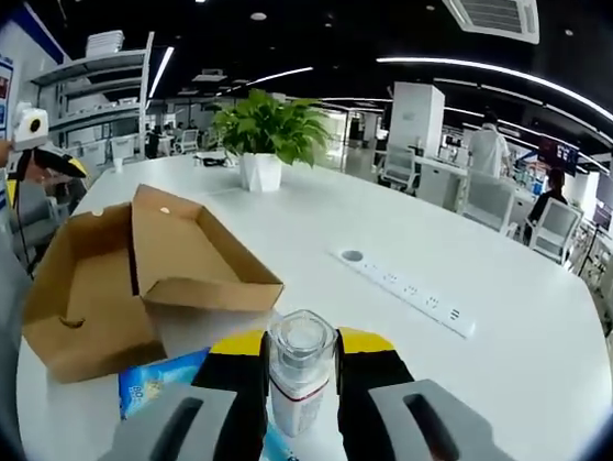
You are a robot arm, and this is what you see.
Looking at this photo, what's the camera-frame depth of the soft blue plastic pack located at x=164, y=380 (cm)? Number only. 13.4
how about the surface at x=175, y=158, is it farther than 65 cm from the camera yes
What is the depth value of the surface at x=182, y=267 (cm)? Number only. 24.9
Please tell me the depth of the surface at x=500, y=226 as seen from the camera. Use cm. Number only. 129.3
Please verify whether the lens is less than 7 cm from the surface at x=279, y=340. no
